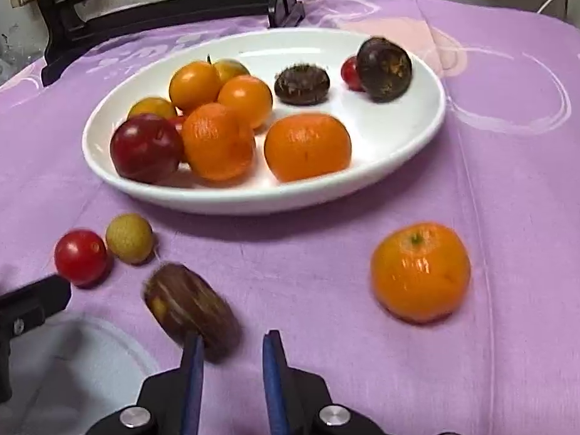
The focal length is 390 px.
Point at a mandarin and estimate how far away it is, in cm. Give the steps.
Position in the image: (304, 146)
Endpoints: (264, 154), (349, 135)
Apparent size = sqrt((349 - 264)^2 + (154 - 135)^2) = 87 px
Real size: about 4.3 cm
Distance from the camera = focal length * real size / apparent size = 390 * 4.3 / 87 = 19.3 cm
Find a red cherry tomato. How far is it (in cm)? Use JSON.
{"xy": [81, 253], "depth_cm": 18.5}
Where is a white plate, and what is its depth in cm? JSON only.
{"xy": [391, 132], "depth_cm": 22.8}
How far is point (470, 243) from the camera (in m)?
0.163
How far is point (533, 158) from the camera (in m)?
0.184
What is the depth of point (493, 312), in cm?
13.7
